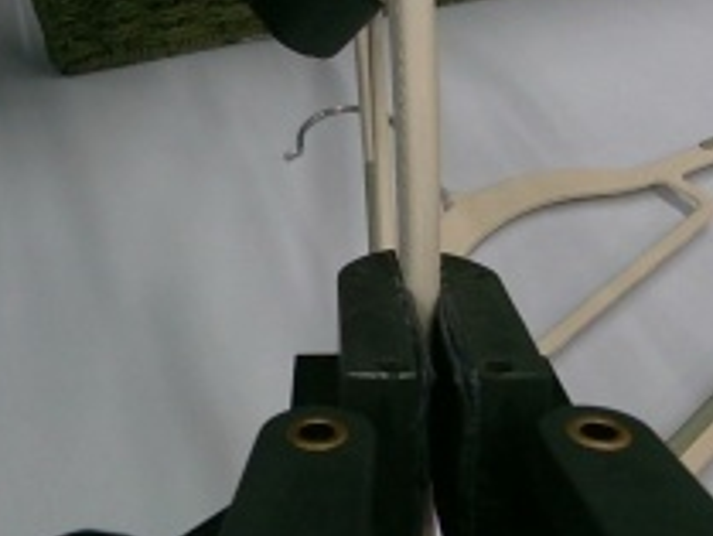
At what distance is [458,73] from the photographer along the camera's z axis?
35.6cm

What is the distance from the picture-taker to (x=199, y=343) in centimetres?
25.3

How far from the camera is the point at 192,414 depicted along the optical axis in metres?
0.235

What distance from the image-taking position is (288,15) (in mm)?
151

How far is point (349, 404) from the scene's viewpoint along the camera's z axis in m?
0.080

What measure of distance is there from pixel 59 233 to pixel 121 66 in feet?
0.355

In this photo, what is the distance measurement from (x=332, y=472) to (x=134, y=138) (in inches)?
11.07

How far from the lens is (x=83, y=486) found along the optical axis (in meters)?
0.219

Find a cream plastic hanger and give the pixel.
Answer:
(411, 100)

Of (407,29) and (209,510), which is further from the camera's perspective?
(209,510)

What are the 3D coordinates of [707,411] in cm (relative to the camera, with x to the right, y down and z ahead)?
(11.1, 4.5, 23.5)

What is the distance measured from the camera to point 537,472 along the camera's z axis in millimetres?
74

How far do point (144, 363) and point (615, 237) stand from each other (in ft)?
0.597

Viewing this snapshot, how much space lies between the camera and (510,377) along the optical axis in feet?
0.256

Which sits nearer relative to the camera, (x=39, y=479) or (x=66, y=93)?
(x=39, y=479)

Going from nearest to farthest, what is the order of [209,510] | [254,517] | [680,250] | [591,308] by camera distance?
[254,517]
[209,510]
[591,308]
[680,250]

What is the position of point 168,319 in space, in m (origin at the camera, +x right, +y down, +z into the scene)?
(-0.066, 0.018, 0.259)

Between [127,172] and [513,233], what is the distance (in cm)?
15.9
